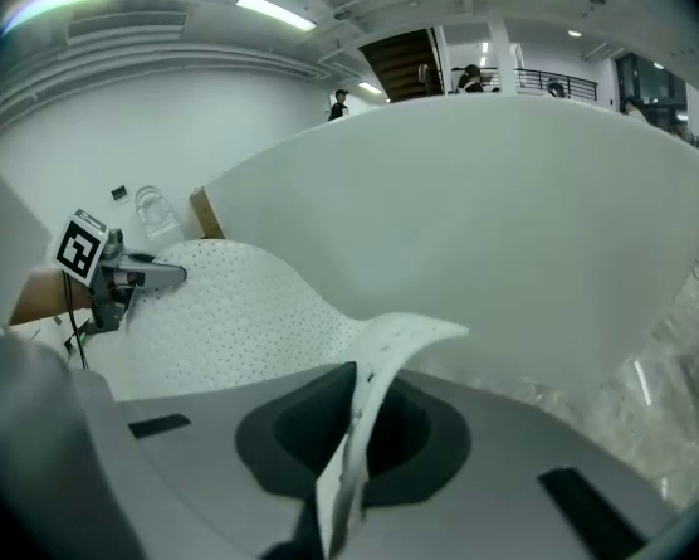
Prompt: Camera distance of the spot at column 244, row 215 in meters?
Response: 0.59 m.

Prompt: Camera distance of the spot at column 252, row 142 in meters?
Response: 2.52 m.

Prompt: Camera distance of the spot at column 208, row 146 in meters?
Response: 2.00 m.

